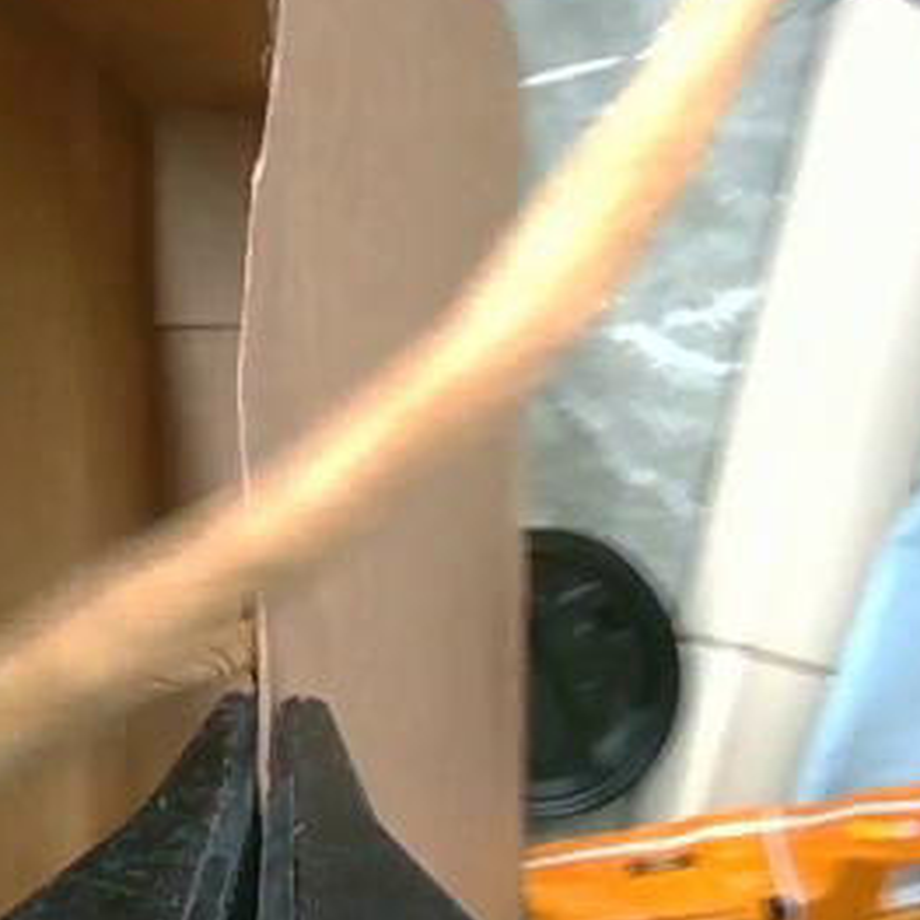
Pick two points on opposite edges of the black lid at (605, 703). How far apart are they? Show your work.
Actual size ≈ 8.4 cm
Opposite edges: (605, 543), (605, 802)
Size in the image = 802 − 543 = 259 px
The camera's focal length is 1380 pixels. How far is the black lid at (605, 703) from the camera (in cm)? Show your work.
Depth = focal length × actual size / size in the image = 1380 × 8.4 / 259 = 44.8 cm
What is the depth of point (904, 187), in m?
0.46
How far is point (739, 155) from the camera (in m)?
0.48
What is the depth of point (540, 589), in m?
0.44
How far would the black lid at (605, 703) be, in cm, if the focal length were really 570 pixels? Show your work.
Depth = focal length × actual size / size in the image = 570 × 8.4 / 259 = 18.5 cm
